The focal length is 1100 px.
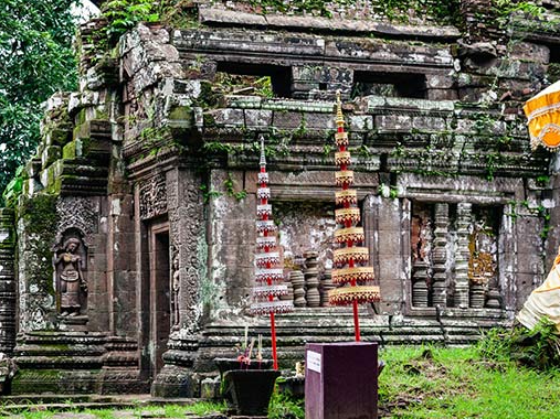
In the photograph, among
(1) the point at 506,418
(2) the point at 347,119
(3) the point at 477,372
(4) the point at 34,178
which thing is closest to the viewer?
(1) the point at 506,418

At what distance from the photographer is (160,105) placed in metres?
13.4

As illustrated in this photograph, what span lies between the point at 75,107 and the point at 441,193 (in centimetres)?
600

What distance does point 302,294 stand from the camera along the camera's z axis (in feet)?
41.7

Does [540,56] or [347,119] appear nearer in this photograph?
[347,119]

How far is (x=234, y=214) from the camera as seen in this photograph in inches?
502

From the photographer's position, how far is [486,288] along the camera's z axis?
13.5 metres

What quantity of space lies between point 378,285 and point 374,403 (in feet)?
16.0

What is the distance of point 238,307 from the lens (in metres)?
12.5

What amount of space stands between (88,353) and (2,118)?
7.10 meters

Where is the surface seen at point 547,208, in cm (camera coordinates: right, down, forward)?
(333, -1, 1382)

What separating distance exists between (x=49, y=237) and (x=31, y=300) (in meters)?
0.91

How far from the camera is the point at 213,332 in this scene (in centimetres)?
1233

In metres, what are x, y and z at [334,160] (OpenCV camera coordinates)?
(0.63, -0.58, 12.94)

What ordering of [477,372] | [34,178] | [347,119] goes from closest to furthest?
[477,372] → [347,119] → [34,178]

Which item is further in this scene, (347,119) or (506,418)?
(347,119)

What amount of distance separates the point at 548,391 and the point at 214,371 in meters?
4.06

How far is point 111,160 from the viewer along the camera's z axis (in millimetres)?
15272

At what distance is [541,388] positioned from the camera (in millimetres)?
9610

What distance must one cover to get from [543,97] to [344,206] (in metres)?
2.97

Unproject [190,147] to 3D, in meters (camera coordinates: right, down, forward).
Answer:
(-1.04, -0.72, 12.77)

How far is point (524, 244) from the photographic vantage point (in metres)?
13.7

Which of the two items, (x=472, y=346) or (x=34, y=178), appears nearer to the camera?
(x=472, y=346)
